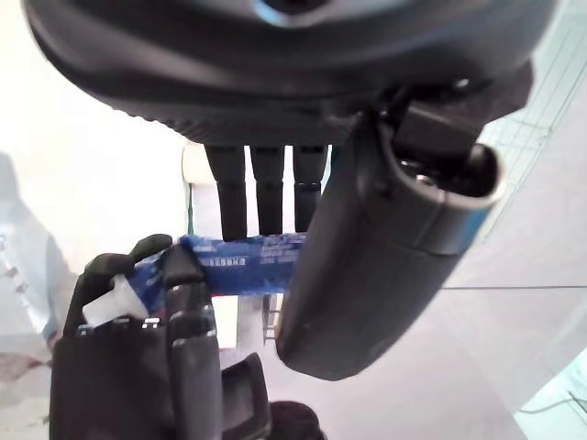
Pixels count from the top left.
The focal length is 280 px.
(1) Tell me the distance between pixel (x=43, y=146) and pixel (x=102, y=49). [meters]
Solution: About 0.130 m
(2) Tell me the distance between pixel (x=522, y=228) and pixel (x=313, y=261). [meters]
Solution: About 1.124 m
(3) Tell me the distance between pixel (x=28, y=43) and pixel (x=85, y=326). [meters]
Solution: About 0.147 m
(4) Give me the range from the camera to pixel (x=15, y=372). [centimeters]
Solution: About 17.4 cm
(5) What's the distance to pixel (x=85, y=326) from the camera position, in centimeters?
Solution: About 16.7 cm
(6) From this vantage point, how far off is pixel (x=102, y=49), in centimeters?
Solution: About 4.4 cm
